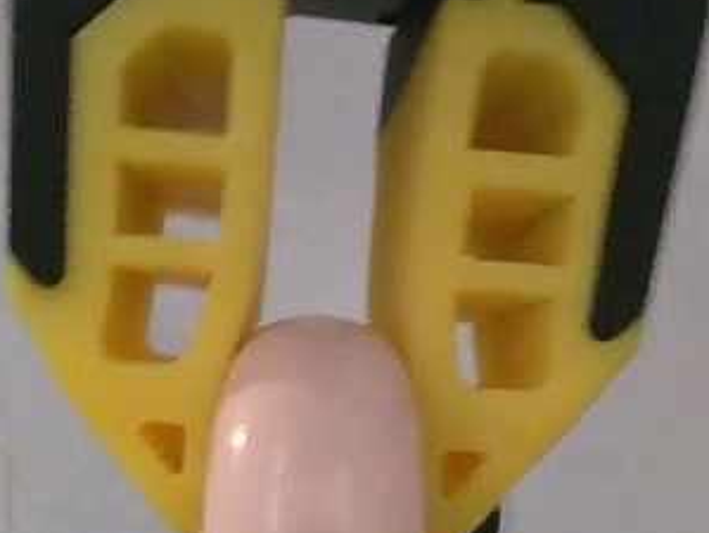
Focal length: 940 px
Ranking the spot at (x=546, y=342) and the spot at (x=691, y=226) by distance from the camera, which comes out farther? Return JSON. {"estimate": "spot at (x=691, y=226)"}
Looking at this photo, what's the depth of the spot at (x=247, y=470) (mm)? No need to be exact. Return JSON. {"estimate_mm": 80}
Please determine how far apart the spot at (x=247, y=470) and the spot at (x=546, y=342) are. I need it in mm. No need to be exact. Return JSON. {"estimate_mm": 36}
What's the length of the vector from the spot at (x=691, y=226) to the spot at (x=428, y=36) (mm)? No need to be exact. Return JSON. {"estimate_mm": 356}
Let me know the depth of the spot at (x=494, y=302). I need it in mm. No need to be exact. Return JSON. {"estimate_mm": 99}
